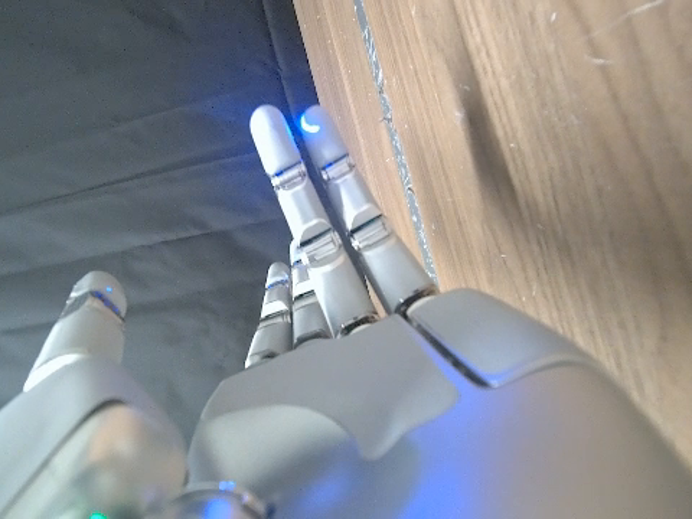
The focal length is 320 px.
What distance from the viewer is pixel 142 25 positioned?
0.489 meters

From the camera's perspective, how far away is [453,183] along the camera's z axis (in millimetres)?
211

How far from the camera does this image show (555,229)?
0.145 metres

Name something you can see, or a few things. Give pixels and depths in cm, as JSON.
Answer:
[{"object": "black curtain", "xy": [16, 172], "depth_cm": 43.2}]

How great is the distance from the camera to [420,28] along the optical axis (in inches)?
7.99

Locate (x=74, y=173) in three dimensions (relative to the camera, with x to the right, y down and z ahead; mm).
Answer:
(-424, -123, 447)

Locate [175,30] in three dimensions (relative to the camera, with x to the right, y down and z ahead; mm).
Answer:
(-281, -343, 498)

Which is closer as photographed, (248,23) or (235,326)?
(235,326)

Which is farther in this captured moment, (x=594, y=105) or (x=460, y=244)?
(x=460, y=244)

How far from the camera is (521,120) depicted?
0.148m

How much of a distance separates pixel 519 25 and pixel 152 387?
52.8cm

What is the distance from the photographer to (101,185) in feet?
1.497

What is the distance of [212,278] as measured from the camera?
47.2 centimetres

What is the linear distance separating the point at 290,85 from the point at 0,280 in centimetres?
52.4

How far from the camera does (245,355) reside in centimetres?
47.1

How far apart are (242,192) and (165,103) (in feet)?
0.601

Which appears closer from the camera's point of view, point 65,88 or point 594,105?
point 594,105

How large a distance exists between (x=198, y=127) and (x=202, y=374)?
0.355 meters
